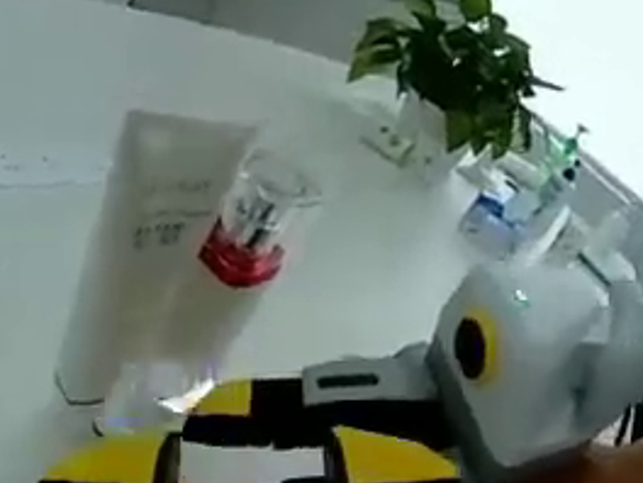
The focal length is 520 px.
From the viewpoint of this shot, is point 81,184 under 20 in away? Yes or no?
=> yes
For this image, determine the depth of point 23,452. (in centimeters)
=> 21.1 cm
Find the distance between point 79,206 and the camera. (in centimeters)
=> 38.3 cm
